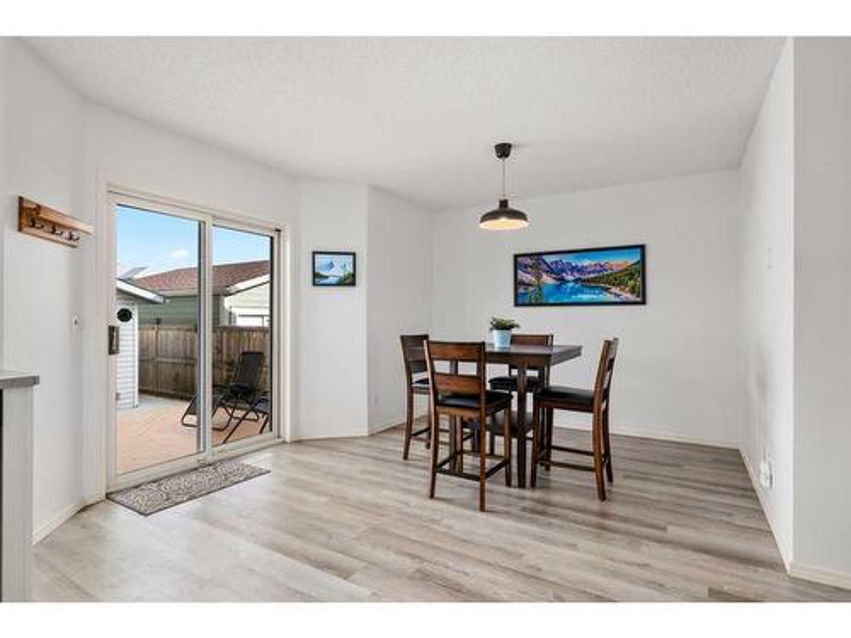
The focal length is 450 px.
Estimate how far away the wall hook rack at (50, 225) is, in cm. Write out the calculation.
Edge pixels: (17, 202), (92, 233)
Real size ~ 41.3 cm
Apparent size = sqrt((92 - 17)**2 + (233 - 202)**2) = 81 px
Depth = focal length * real size / apparent size = 450 * 41.3 / 81 = 229.4 cm
